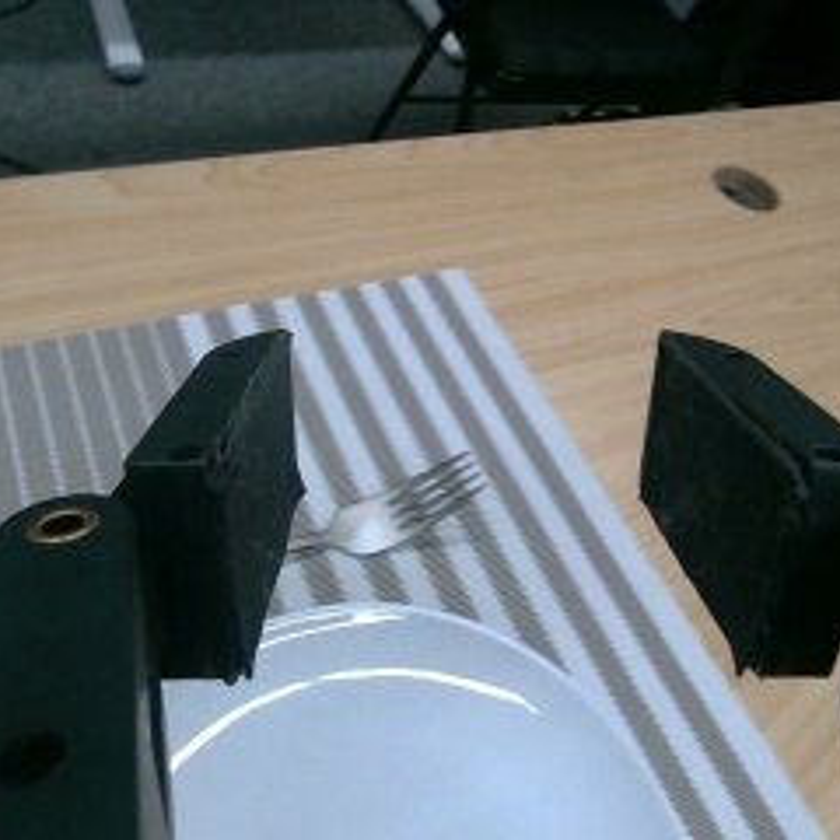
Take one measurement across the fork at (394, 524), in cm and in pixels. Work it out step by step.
True size ≈ 2.3 cm
Endpoints: (380, 493), (404, 544)
Size in pixels = √((404 - 380)² + (544 - 493)²) = 56 px
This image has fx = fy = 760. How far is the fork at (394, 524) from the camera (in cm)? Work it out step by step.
Distance = focal length · true size / size in pixels = 760 · 2.3 / 56 = 31.2 cm
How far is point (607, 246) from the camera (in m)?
0.45
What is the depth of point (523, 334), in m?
0.39
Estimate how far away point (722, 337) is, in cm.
42.3
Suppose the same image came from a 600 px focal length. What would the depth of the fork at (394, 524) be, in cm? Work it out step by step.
Distance = focal length · true size / size in pixels = 600 · 2.3 / 56 = 24.6 cm
